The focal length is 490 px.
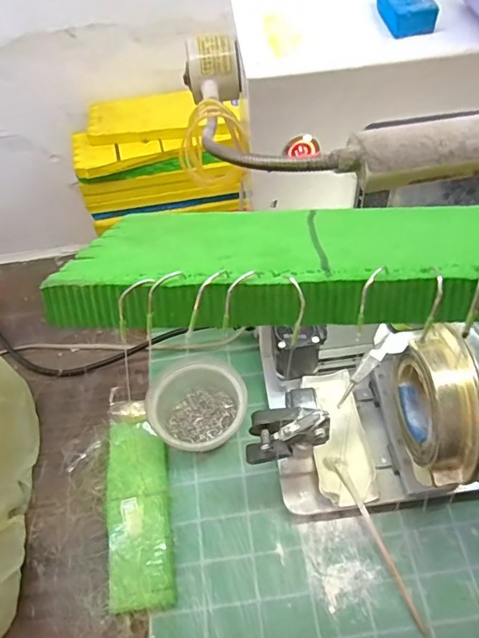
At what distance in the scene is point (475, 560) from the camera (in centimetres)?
41.3

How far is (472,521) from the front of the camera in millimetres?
434

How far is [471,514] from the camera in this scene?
43.9cm

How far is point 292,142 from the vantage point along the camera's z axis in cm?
29.4

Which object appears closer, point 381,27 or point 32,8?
point 381,27

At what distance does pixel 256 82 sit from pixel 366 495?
1.137 ft

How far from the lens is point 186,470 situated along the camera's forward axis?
0.485 metres

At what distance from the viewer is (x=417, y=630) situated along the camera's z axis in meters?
0.385

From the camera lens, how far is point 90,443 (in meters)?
0.511

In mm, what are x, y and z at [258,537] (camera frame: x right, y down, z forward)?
(18, 206, 442)

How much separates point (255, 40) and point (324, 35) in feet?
0.124

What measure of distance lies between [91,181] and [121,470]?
29.5cm

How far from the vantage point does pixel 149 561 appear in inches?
16.79

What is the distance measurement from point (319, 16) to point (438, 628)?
46.0cm

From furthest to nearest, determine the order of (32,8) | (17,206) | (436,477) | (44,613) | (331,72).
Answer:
(17,206) > (32,8) > (44,613) > (436,477) > (331,72)

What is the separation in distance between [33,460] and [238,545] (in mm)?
233

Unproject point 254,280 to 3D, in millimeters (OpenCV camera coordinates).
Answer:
(3, -8, 111)

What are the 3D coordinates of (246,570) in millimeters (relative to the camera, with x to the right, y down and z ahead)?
(7, 230, 425)

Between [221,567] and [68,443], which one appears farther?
[68,443]

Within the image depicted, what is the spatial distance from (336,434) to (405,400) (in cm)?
10.7

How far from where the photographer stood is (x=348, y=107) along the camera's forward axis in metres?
0.283

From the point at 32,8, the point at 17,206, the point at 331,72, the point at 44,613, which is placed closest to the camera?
the point at 331,72

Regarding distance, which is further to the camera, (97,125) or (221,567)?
(97,125)
